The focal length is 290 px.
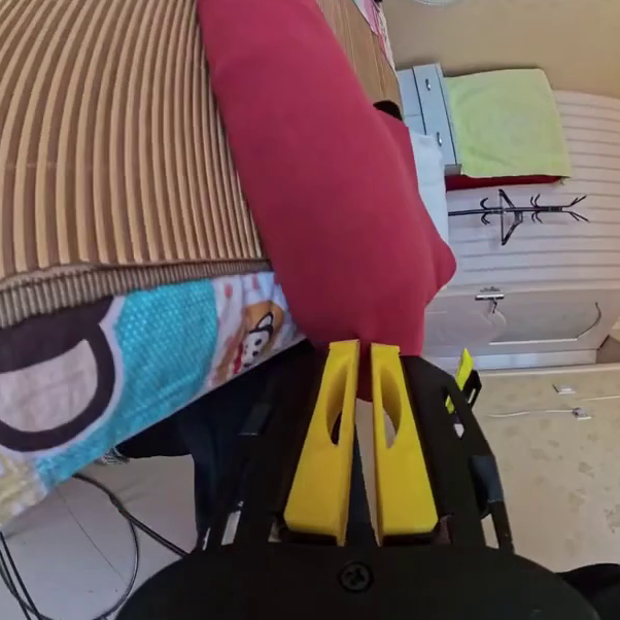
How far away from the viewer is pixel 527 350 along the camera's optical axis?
2266 millimetres

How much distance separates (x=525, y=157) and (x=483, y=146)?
370 millimetres

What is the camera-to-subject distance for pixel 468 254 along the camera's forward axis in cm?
240.6

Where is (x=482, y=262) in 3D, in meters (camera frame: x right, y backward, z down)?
(1.565, -2.361, -0.488)

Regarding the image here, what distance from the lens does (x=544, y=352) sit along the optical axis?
86.78 inches

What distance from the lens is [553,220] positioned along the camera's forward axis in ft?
6.472

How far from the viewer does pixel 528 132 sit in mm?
1723

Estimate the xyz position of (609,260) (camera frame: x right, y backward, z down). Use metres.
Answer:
(2.756, -1.769, -0.608)

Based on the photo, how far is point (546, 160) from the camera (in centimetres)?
171.7

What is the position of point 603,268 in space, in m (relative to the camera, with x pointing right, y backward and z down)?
(2.701, -1.813, -0.521)

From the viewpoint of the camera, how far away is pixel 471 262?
241.1 centimetres

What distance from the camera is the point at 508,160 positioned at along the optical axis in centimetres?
186.9

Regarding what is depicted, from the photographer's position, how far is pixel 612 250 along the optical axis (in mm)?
1741
